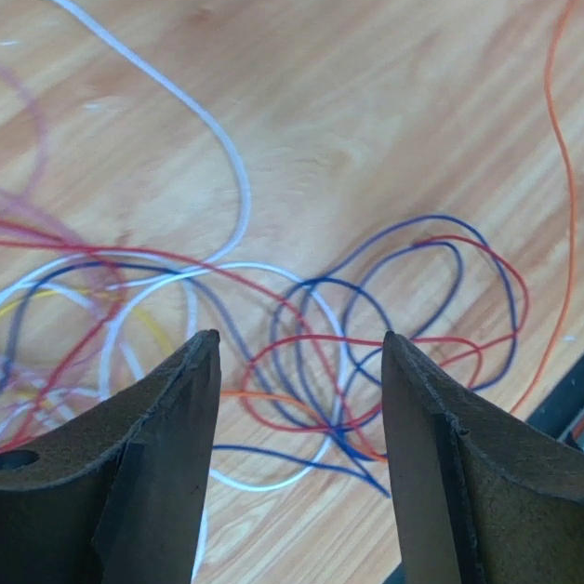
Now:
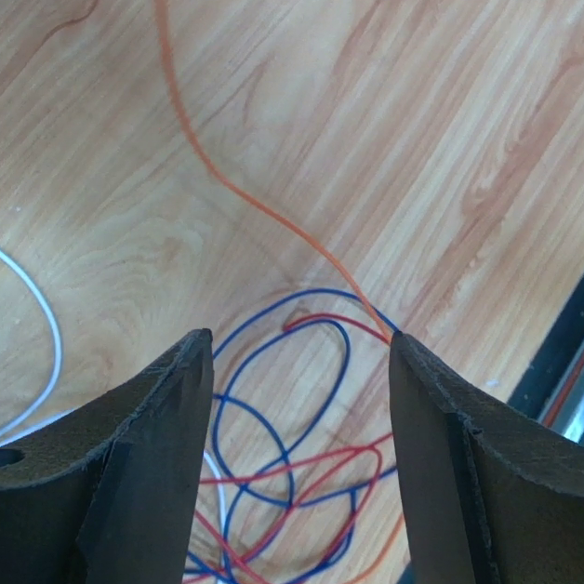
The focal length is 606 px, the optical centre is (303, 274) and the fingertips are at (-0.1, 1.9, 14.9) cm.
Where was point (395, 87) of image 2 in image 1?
[528, 77]
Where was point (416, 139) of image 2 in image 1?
[538, 121]
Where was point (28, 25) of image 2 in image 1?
out of view
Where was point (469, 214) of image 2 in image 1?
[571, 192]
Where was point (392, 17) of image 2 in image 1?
[535, 21]
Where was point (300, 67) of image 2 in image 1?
[459, 44]
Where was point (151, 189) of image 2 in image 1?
[334, 111]
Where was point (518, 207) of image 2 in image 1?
out of view
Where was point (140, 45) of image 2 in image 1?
[347, 1]
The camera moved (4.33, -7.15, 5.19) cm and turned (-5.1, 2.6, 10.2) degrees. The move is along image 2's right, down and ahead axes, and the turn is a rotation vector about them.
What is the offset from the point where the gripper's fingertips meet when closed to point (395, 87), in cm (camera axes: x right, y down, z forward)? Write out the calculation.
Match in image 1: (528, 77)
Lens distortion: small
With the camera's turn undone = (528, 77) rotated by (5.1, -2.6, -10.2) degrees = (461, -17)
Shift in y = -17 - 87 = -104 px
Pixels from centre = -17 - 274 = -291 px
Depth = (focal length * move down - pixels from centre * move ahead) / shift = (606 * (-7.15) - (-291) * 5.19) / (-104) = (-4332.9 - (-1510.29)) / (-104) = -2822.61 / (-104) = 27.1 cm
Right of the camera = (x - centre x) * depth / focal length = (395 - 303) * 27.1 / 606 = 4.1 cm
Down from the camera = (y - centre y) * depth / focal length = (87 - 274) * 27.1 / 606 = -8.4 cm
From the fingertips = (right, down, depth) - fingertips = (4.1, -8.4, 27.1) - (-0.1, 1.9, 14.9) = (4.2, -10.3, 12.2) cm
Between the fingers? no
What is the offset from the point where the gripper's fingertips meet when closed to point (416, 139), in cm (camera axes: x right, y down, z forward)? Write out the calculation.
Match in image 1: (538, 121)
Lens distortion: small
With the camera's turn undone = (538, 121) rotated by (5.1, -2.6, -10.2) degrees = (478, 27)
Shift in y = 27 - 139 = -112 px
Pixels from centre = 27 - 274 = -247 px
Depth = (focal length * move down - pixels from centre * move ahead) / shift = (606 * (-7.15) - (-247) * 5.19) / (-112) = (-4332.9 - (-1281.93)) / (-112) = -3050.97 / (-112) = 27.2 cm
Right of the camera = (x - centre x) * depth / focal length = (416 - 303) * 27.2 / 606 = 5.1 cm
Down from the camera = (y - centre y) * depth / focal length = (139 - 274) * 27.2 / 606 = -6.1 cm
From the fingertips = (right, down, depth) - fingertips = (5.1, -6.1, 27.2) - (-0.1, 1.9, 14.9) = (5.2, -8.0, 12.3) cm
Between the fingers? no
